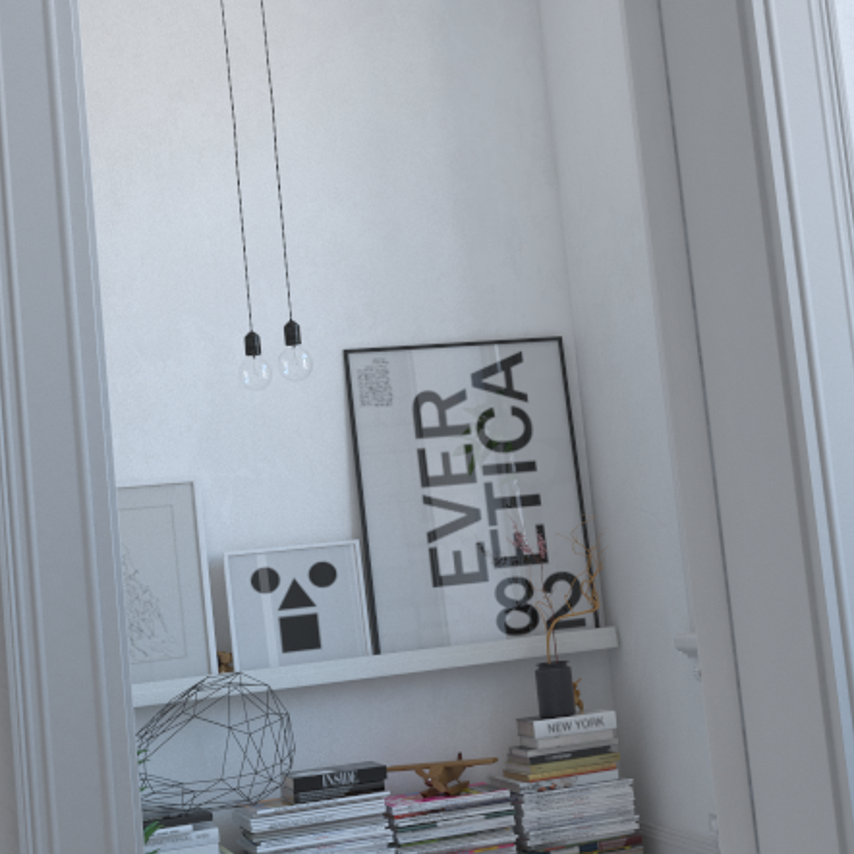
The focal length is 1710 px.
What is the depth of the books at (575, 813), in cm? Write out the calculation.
Edge pixels: (516, 820), (635, 807)
Real size ≈ 31.7 cm
Size in the image = √((635 − 516)² + (820 − 807)²) = 120 px
Depth = focal length × real size ÷ size in the image = 1710 × 31.7 ÷ 120 = 451.7 cm
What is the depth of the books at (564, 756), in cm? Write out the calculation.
Edge pixels: (508, 756), (616, 755)
Real size ≈ 29.0 cm
Size in the image = √((616 − 508)² + (756 − 755)²) = 108 px
Depth = focal length × real size ÷ size in the image = 1710 × 29.0 ÷ 108 = 459.2 cm
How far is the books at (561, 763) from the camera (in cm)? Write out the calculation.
Edge pixels: (503, 770), (618, 762)
Real size ≈ 30.6 cm
Size in the image = √((618 − 503)² + (770 − 762)²) = 115 px
Depth = focal length × real size ÷ size in the image = 1710 × 30.6 ÷ 115 = 455.0 cm
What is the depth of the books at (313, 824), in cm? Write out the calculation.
Edge pixels: (241, 825), (386, 818)
Real size ≈ 35.9 cm
Size in the image = √((386 − 241)² + (825 − 818)²) = 145 px
Depth = focal length × real size ÷ size in the image = 1710 × 35.9 ÷ 145 = 423.4 cm
